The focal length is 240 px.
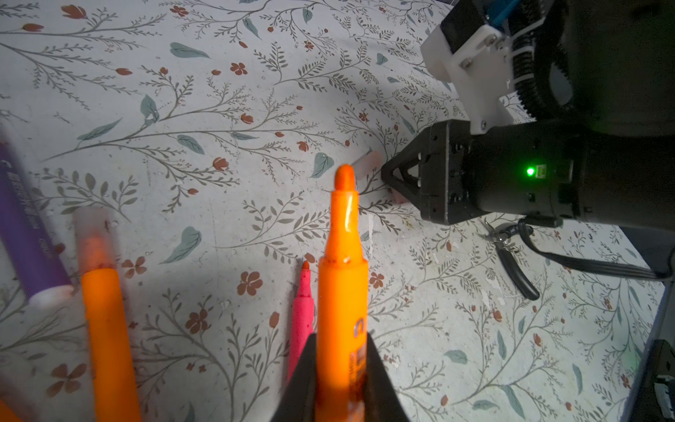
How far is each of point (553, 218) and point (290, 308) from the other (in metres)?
0.177

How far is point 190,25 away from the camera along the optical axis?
23.6 centimetres

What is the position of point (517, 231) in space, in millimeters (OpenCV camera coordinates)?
(228, 25, 300)

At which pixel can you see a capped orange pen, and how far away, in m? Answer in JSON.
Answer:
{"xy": [105, 328], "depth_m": 0.121}

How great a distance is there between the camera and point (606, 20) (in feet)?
0.250

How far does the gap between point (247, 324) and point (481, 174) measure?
183mm

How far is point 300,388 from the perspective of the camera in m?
0.060

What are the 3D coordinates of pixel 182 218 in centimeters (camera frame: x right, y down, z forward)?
(-10.8, 0.5, 16.5)

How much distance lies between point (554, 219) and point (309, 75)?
26.1cm

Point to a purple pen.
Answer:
[21,226]

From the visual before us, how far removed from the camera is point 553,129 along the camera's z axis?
0.133 m

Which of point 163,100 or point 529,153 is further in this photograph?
point 163,100

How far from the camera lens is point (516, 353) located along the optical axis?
0.234m

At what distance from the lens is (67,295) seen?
0.416 feet

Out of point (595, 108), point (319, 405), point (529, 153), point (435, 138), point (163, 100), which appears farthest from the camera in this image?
point (163, 100)

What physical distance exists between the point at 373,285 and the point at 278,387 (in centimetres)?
9.7

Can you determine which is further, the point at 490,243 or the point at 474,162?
the point at 490,243

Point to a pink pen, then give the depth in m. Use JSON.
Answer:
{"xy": [302, 314], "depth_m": 0.159}

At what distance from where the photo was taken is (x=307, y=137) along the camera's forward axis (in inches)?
9.40

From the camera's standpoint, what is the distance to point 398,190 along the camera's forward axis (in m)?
0.233
